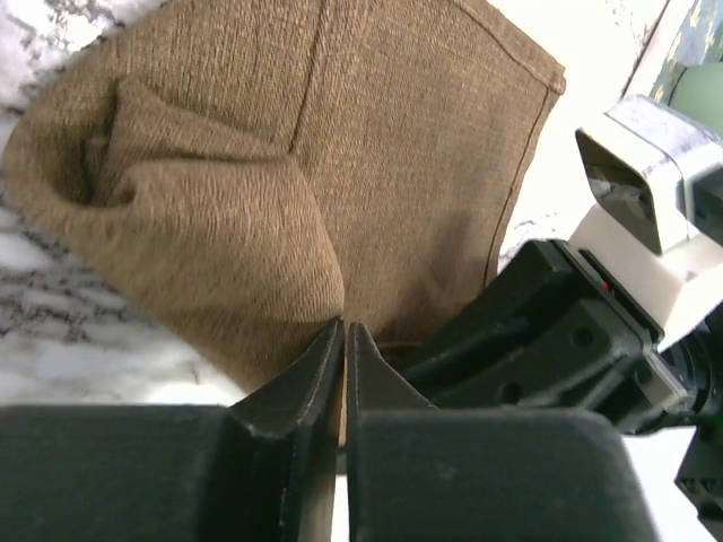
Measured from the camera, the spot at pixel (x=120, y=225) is 9.5 cm away.
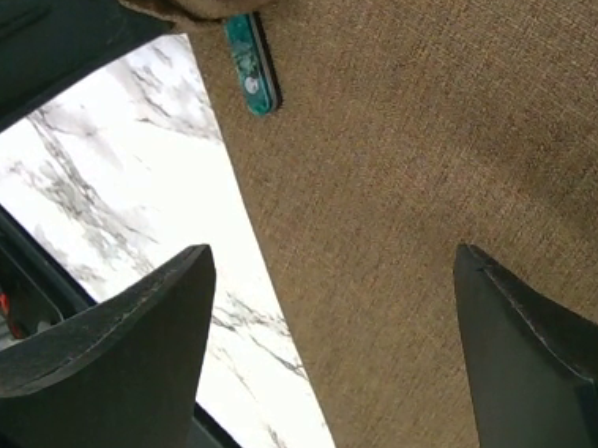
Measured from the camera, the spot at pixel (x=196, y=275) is 13.3 cm away.
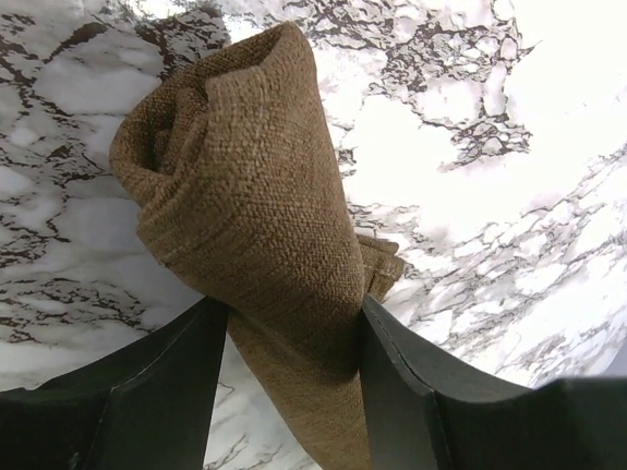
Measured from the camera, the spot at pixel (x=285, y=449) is 22.5 cm away.
